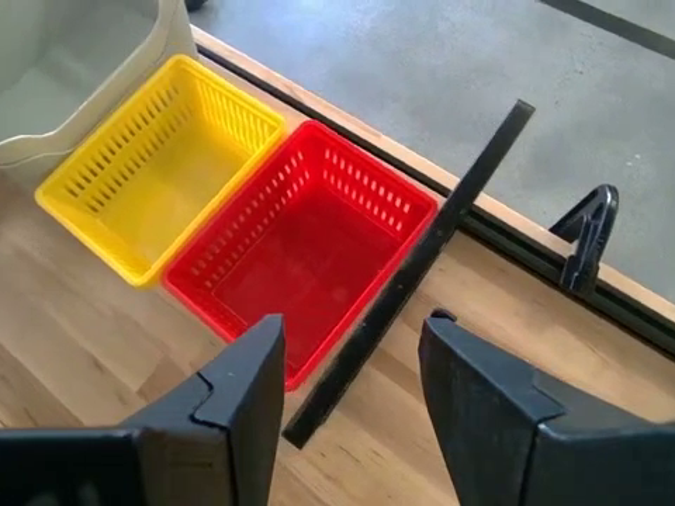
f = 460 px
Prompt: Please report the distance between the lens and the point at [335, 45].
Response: about 1.59 metres

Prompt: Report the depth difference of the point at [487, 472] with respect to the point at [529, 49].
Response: about -1.48 metres

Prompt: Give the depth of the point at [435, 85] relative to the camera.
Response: about 1.51 metres

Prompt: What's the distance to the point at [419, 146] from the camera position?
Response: about 1.42 metres

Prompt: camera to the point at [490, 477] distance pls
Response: about 0.07 metres

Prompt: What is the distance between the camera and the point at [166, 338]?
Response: about 0.39 metres

